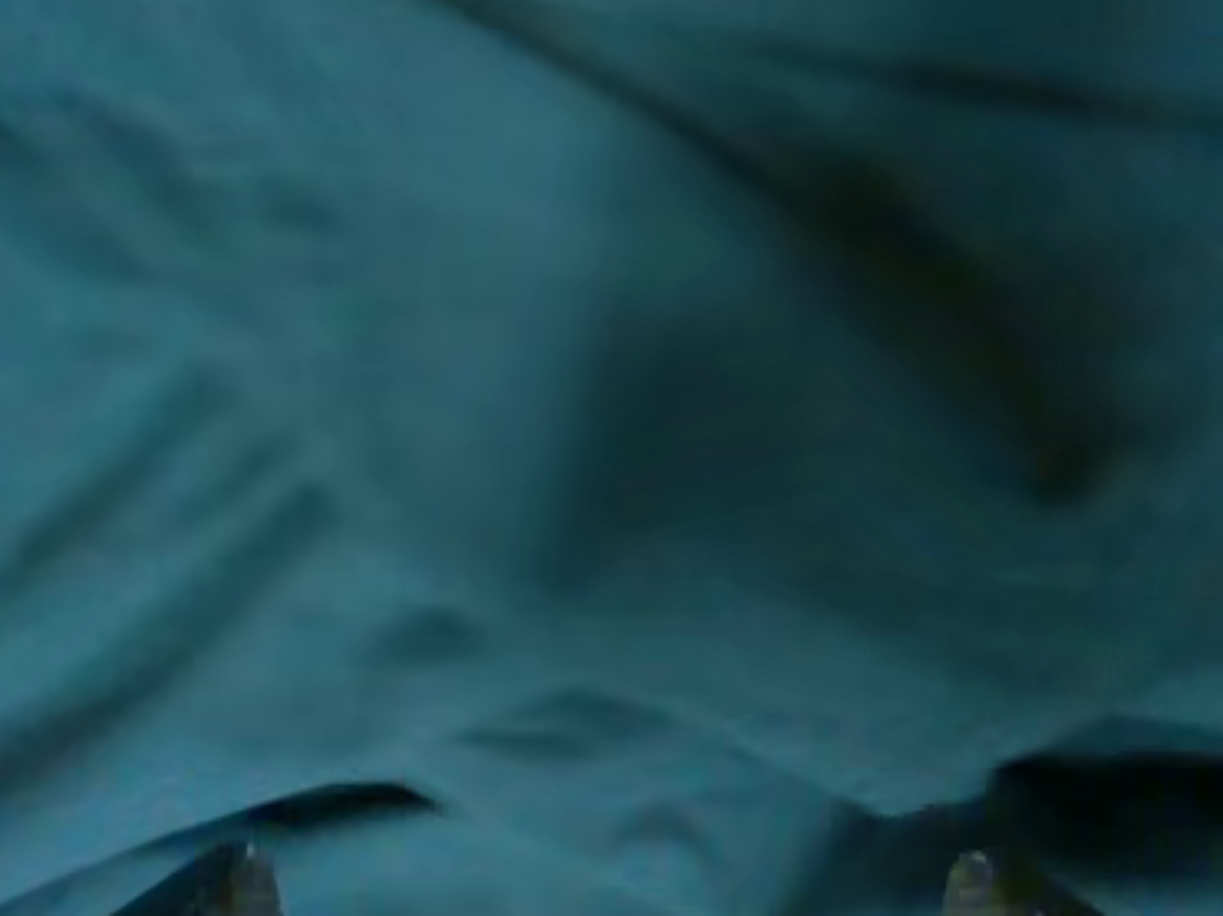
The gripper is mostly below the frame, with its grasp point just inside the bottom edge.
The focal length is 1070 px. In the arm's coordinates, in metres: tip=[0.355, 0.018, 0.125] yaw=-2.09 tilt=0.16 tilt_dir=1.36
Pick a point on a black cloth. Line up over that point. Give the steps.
Black cloth: pixel (598, 449)
Going straight down, the gripper lands at: (710, 398)
Offset right in the picture ~ -0.022 m
Offset up in the picture ~ -0.012 m
Picture right, in the arm's axes = (cos(yaw), sin(yaw)) = (cos(-2.09), sin(-2.09)) = (-0.496, -0.868)
Picture up, in the arm's axes = (-sin(yaw), cos(yaw)) = (0.868, -0.496)
Move = offset right * picture right + offset up * picture up = -0.022 * (-0.496, -0.868) + (-0.012) * (0.868, -0.496) = (0.000, 0.025) m
Target = tip + move = (0.355, 0.018) + (0.000, 0.025) = (0.355, 0.043) m
Length of the move = sqrt(0.000**2 + 0.025**2) = 0.025 m
Lined up before the move (within 0.02 m)? 0.025 >= 0.02, so no
